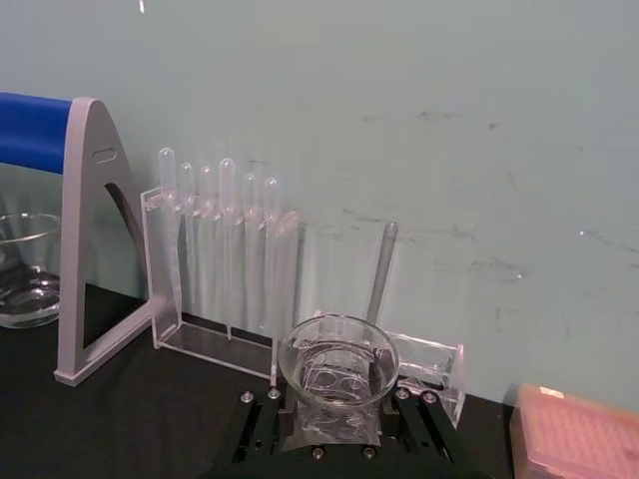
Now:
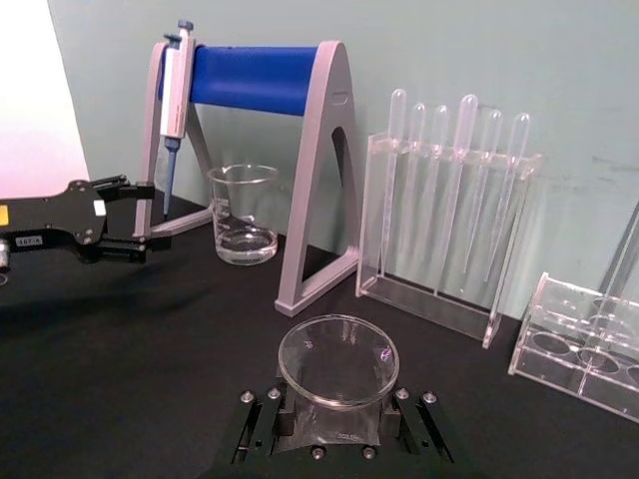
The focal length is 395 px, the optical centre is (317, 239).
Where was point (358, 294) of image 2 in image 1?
[157, 347]
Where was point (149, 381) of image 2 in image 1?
out of view
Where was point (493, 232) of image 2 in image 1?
[276, 274]
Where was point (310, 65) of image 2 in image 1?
[64, 121]
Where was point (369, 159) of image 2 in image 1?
[145, 215]
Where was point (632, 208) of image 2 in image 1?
[374, 250]
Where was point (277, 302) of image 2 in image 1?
[56, 373]
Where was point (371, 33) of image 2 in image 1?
[143, 84]
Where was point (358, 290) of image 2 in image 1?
[156, 343]
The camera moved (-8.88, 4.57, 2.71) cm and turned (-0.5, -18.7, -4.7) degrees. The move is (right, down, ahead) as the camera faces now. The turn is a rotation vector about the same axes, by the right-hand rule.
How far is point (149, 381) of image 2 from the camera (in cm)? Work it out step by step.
Same point in image 1: out of view, so can't triangulate
Depth ≈ 33.6 cm
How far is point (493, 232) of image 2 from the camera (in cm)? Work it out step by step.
Same point in image 1: (276, 274)
Lens distortion: small
Corrected for the turn = (276, 274) rotated by (0.5, 18.7, 4.7) degrees = (404, 273)
Parallax in x = 404 − 493 = -89 px
Pixels from centre = 404 − 317 = 87 px
Depth = (focal length × move right − pixels from centre × move ahead) ÷ parallax = (395 × (-8.88) − 87 × 2.71) ÷ (-89) = (-3507.6 − 235.77) ÷ (-89) = -3743.37 ÷ (-89) = 42.1 cm
